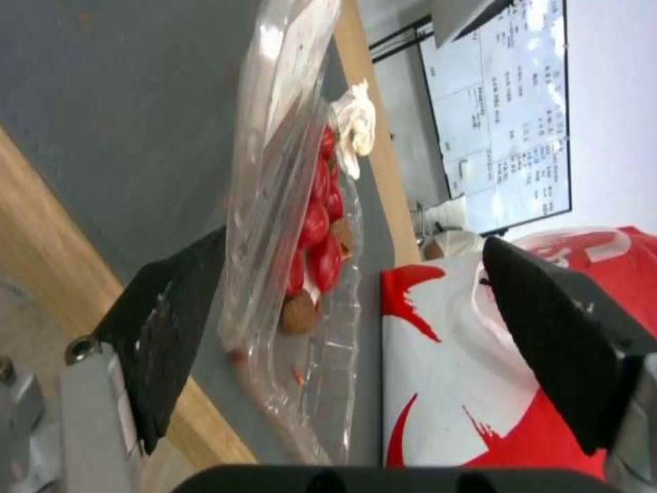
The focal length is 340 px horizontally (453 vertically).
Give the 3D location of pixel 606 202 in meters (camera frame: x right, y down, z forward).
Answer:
(2.411, -0.287, 2.903)

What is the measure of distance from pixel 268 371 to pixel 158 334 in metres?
0.069

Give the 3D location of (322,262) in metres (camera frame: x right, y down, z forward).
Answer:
(-0.004, 0.008, 0.228)

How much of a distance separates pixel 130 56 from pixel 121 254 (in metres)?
0.064

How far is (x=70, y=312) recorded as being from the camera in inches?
4.40

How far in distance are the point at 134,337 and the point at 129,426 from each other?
0.014m

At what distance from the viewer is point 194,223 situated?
158 millimetres

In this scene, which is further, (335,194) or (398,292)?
(398,292)

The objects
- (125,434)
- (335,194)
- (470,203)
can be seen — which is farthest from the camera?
(470,203)

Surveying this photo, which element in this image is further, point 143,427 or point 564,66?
point 564,66

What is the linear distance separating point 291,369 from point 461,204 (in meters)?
2.586

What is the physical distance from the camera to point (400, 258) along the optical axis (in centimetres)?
63.0

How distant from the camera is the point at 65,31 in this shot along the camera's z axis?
0.381ft

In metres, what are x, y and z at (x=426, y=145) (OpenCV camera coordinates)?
(0.992, -0.766, 3.425)

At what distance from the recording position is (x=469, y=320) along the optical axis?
0.333 metres

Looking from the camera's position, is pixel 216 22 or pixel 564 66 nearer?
pixel 216 22

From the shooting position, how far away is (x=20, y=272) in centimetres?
10.5

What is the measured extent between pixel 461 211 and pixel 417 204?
3.675 feet

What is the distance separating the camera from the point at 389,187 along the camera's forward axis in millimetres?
643

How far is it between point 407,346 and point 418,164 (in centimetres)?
337.1

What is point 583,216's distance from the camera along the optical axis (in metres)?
3.005

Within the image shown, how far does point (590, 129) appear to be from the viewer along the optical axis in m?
2.693

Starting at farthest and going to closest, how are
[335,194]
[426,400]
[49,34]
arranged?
1. [426,400]
2. [335,194]
3. [49,34]
